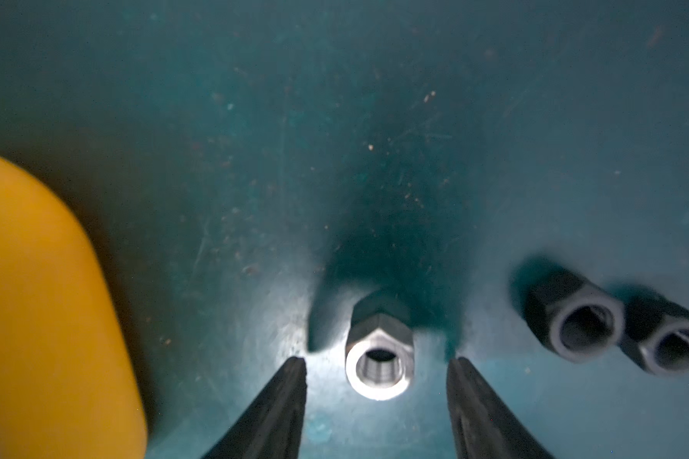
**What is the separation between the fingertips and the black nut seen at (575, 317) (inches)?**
3.0 inches in a straight line.

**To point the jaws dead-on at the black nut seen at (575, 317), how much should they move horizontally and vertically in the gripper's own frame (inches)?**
The gripper should go 2.9 inches to the right and 0.8 inches up.

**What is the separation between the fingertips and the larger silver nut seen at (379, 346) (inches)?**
0.6 inches in a straight line.

